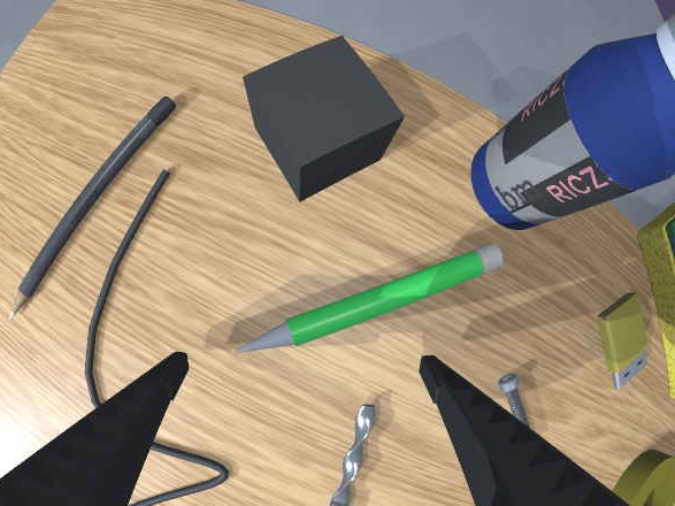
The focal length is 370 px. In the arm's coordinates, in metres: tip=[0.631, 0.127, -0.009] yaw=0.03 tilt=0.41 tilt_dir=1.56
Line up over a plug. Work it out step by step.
Plug: at (623, 338)
Going straight down, the gripper lands at: (303, 359)
Gap right in the picture ≈ 0.163 m
Gap up in the picture ≈ 0.003 m
Picture right, in the arm's axes = (cos(yaw), sin(yaw)) = (cos(0.03), sin(0.03)) = (1.000, 0.030)
Picture up, in the arm's axes = (-sin(yaw), cos(yaw)) = (-0.030, 1.000)
Move = gap right × picture right + gap up × picture up = 0.163 × (1.000, 0.030) + 0.003 × (-0.030, 1.000) = (0.163, 0.008) m
Goal = tip + move = (0.631, 0.127) + (0.163, 0.008) = (0.794, 0.135) m
Distance to move = √(0.163² + 0.008²) = 0.163 m
Lined up to begin with (within 0.02 m)? 0.163 ≥ 0.02, so no
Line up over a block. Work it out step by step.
Block: at (321, 115)
Going straight down, the gripper lands at: (303, 359)
Gap right in the picture ≈ 0.004 m
Gap up in the picture ≈ 0.081 m
Picture right, in the arm's axes = (cos(yaw), sin(yaw)) = (cos(0.03), sin(0.03)) = (1.000, 0.030)
Picture up, in the arm's axes = (-sin(yaw), cos(yaw)) = (-0.030, 1.000)
Move = gap right × picture right + gap up × picture up = 0.004 × (1.000, 0.030) + 0.081 × (-0.030, 1.000) = (0.002, 0.081) m
Goal = tip + move = (0.631, 0.127) + (0.002, 0.081) = (0.633, 0.208) m
Distance to move = √(0.002² + 0.081²) = 0.081 m
Lined up to begin with (within 0.02 m)? 0.081 ≥ 0.02, so no
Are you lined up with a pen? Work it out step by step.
Pen: at (380, 299)
Going straight down, the gripper lands at: (303, 359)
Gap right in the picture ≈ 0.028 m
Gap up in the picture ≈ 0.024 m
Picture right, in the arm's axes = (cos(yaw), sin(yaw)) = (cos(0.03), sin(0.03)) = (1.000, 0.030)
Picture up, in the arm's axes = (-sin(yaw), cos(yaw)) = (-0.030, 1.000)
Move = gap right × picture right + gap up × picture up = 0.028 × (1.000, 0.030) + 0.024 × (-0.030, 1.000) = (0.027, 0.025) m
Goal = tip + move = (0.631, 0.127) + (0.027, 0.025) = (0.658, 0.152) m
Distance to move = √(0.027² + 0.025²) = 0.037 m
Lined up (within 0.02 m)? 0.037 ≥ 0.02, so no
